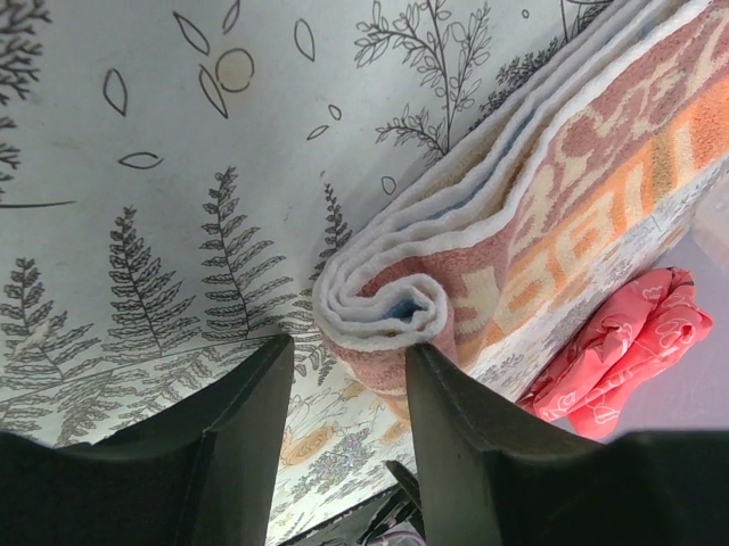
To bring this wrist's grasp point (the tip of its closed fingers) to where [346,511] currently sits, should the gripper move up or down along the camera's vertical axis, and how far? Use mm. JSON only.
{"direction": "down", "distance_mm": 169}

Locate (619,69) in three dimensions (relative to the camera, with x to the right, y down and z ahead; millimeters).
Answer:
(72, -57, 139)

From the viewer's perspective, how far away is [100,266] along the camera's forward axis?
3.46 inches

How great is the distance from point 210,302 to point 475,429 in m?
0.068

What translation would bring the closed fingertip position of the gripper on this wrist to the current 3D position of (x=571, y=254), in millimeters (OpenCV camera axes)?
(100, -30, 77)

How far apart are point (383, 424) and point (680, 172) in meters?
0.200

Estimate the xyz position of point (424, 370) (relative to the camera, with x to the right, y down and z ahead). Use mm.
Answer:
(13, 22, 110)

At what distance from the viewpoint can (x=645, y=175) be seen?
21.5cm

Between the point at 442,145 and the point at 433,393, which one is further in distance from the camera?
the point at 442,145

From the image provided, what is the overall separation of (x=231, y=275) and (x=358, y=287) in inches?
1.41

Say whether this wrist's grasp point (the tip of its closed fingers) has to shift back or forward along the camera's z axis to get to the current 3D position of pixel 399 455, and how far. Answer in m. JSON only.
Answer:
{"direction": "forward", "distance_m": 0.227}

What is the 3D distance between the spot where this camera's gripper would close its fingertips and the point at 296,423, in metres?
0.069

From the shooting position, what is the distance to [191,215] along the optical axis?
0.310ft

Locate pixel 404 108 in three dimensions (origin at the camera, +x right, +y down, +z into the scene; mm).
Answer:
(9, -39, 115)

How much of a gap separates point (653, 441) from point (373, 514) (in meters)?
0.479

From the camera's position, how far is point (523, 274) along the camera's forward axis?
0.209 meters

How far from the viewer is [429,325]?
135 mm

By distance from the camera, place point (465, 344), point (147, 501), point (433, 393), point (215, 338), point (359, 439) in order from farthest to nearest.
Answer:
point (359, 439)
point (465, 344)
point (215, 338)
point (433, 393)
point (147, 501)

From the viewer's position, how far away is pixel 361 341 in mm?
134

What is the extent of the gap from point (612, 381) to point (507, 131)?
565 millimetres

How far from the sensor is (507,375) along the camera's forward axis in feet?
1.544

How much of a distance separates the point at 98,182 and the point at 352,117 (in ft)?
0.173

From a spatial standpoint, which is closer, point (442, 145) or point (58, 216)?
point (58, 216)

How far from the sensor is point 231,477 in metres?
0.078

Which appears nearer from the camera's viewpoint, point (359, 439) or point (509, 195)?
point (509, 195)

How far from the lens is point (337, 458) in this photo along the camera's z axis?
27.3 centimetres

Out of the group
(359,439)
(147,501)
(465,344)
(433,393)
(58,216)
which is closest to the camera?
(147,501)
